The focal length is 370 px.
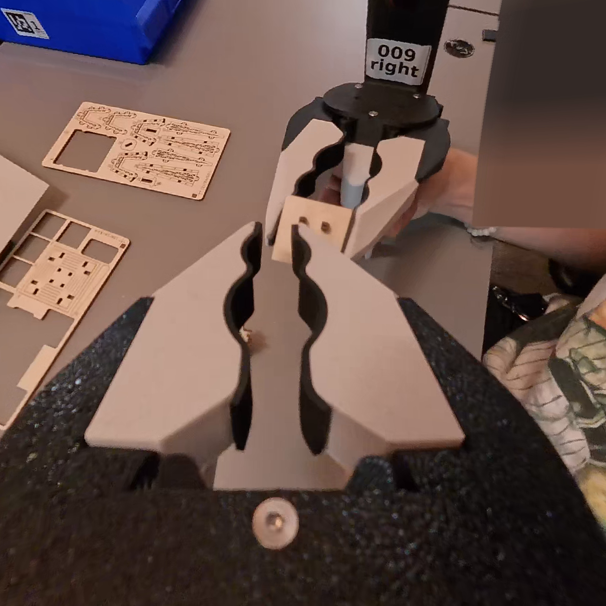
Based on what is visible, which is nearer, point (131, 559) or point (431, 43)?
point (131, 559)

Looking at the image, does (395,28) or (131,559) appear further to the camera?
(395,28)

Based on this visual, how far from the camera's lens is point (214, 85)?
0.389 m

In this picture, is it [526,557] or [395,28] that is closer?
[526,557]

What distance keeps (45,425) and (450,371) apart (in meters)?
0.077

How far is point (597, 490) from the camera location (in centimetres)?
25.4

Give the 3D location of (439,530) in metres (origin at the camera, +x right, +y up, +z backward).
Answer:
(0.018, -0.029, -0.054)

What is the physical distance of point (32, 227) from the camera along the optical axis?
0.313 meters

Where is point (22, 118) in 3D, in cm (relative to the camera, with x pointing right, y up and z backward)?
(-29.8, 19.7, -35.7)

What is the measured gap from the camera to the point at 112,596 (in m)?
0.046

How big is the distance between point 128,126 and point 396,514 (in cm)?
41.9

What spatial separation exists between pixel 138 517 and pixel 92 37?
0.496 m

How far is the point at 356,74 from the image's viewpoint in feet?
1.335

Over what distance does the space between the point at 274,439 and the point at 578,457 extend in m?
0.199

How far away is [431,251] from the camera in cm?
33.5

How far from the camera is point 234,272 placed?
104 millimetres

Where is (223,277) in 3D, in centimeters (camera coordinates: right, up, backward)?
(-2.3, 0.8, -10.2)

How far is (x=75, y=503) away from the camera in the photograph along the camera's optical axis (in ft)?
0.186

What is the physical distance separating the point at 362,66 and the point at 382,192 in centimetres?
31.6

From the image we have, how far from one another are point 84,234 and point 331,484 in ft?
0.937

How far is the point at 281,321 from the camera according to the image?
0.304 metres
